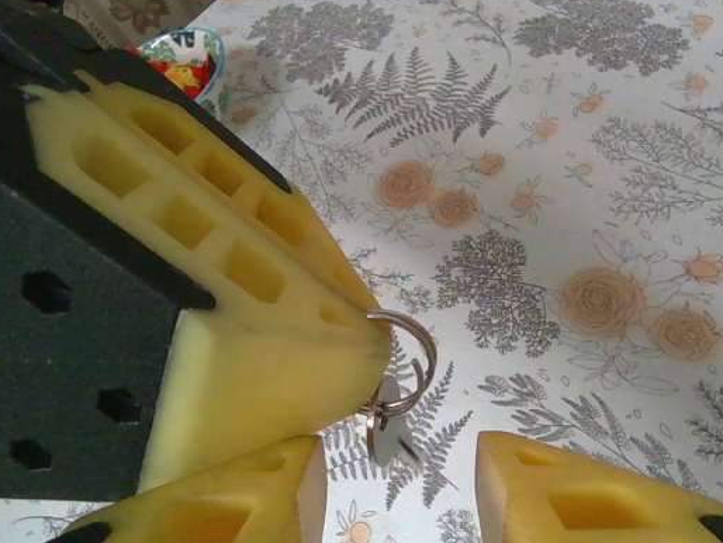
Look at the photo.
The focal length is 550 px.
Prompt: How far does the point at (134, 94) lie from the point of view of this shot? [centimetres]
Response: 9.1 cm.

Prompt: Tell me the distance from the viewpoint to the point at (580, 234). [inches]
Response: 11.9 in.

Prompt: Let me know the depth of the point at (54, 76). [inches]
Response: 3.1 in.

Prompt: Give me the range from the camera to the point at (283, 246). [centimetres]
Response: 9.0 cm.

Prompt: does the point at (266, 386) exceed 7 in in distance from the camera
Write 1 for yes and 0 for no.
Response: 0

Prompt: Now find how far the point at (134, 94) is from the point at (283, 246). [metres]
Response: 0.035 m.

